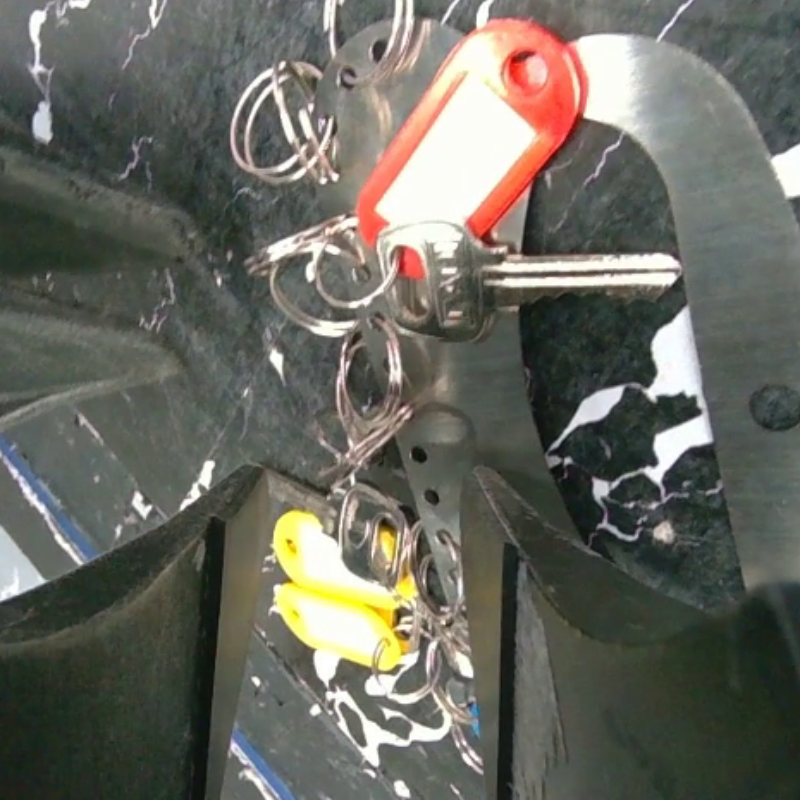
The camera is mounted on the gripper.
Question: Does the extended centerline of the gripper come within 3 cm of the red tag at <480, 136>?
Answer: No.

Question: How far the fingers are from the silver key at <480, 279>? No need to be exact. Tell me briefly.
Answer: About 5 cm straight-line.

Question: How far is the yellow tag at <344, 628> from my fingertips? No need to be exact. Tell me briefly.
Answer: 7 cm in a straight line.

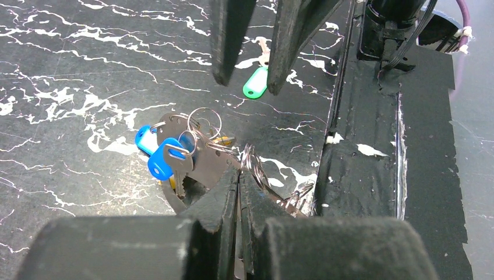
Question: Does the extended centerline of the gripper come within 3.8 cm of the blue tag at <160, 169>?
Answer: No.

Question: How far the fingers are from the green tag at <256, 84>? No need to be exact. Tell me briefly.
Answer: About 15 cm straight-line.

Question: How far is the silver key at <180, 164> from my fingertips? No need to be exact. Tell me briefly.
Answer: 5 cm in a straight line.

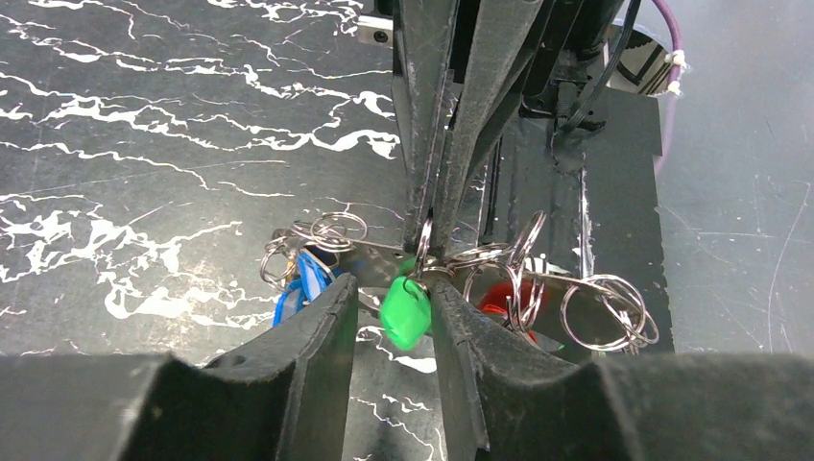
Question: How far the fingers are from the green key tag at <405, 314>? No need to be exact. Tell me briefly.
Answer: About 2 cm straight-line.

